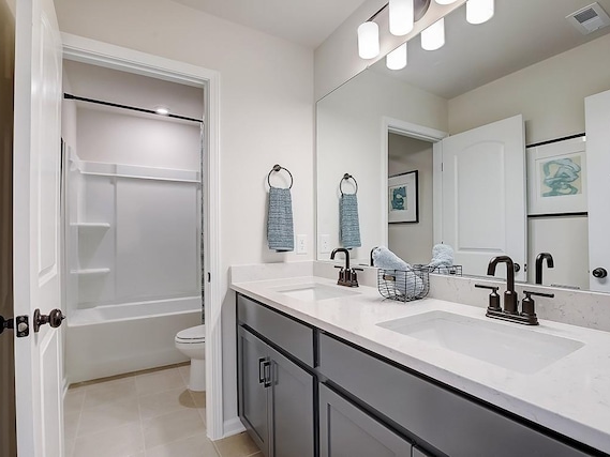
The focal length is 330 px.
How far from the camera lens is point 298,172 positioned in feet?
6.96

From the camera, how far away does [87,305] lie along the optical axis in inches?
121

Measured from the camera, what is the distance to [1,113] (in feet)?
3.88

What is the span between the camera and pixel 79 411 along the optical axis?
6.87ft

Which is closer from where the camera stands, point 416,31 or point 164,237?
point 416,31

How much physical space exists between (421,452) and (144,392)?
2234 millimetres

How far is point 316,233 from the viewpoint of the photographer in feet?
7.06

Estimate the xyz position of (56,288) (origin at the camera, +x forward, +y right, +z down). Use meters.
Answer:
(1.37, -1.01, 0.25)

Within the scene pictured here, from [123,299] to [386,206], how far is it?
2739mm

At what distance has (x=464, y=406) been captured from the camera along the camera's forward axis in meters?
0.64

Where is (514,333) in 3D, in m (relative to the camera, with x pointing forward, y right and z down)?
(0.94, 0.62, 0.31)

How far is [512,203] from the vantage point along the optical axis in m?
1.16

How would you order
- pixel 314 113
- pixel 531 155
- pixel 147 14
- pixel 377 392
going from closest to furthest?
pixel 377 392 → pixel 531 155 → pixel 147 14 → pixel 314 113

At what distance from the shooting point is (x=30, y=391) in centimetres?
92

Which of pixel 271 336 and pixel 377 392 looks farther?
pixel 271 336

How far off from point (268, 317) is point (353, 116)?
1276 millimetres

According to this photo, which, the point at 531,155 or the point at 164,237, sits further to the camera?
the point at 164,237

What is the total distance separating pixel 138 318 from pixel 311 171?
1850mm

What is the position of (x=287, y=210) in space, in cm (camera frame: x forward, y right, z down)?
(200, -10, -11)

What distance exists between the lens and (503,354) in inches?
36.7

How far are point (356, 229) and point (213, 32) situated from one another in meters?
1.40

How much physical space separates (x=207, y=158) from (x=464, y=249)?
1.41m

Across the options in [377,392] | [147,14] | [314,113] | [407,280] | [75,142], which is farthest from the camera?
[75,142]
